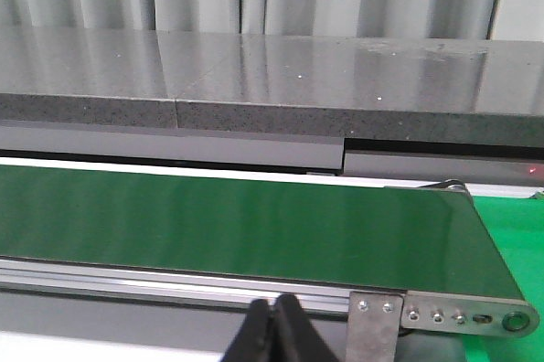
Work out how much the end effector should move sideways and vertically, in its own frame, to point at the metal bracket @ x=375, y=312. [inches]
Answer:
right: 2.6 inches / down: 3.9 inches
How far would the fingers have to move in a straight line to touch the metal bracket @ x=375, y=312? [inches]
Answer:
7.8 inches
